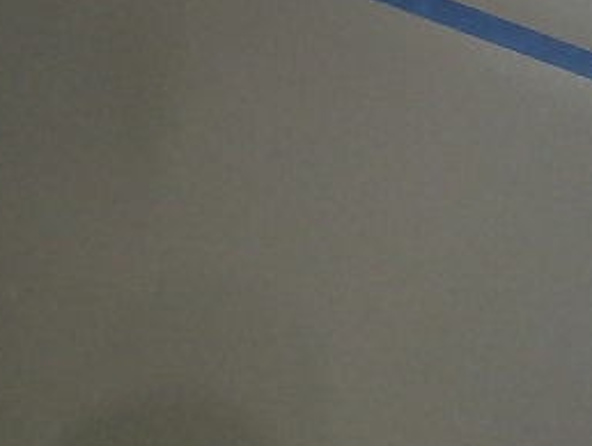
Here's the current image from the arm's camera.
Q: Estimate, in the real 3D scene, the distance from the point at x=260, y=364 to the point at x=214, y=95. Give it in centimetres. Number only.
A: 8.8
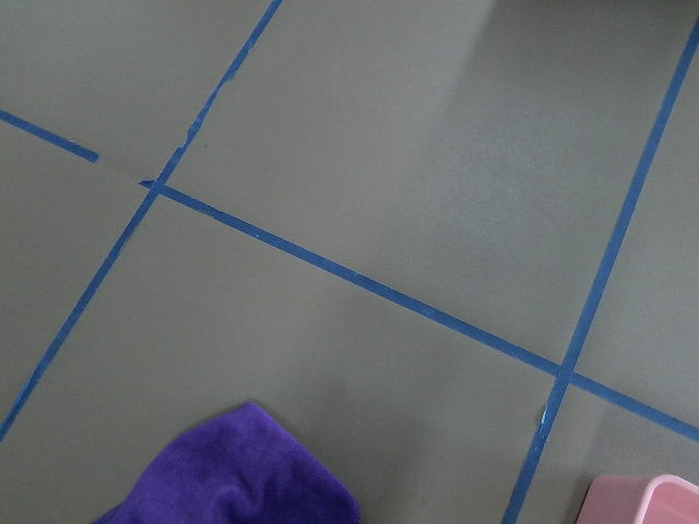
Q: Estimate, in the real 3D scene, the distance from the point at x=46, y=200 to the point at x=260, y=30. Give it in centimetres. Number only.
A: 27.3
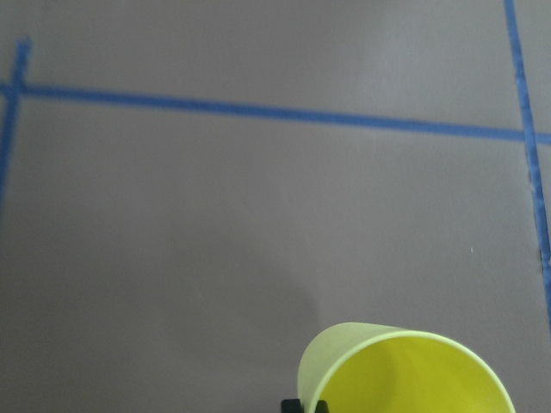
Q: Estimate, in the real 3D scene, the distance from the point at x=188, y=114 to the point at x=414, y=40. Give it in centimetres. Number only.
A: 20.0
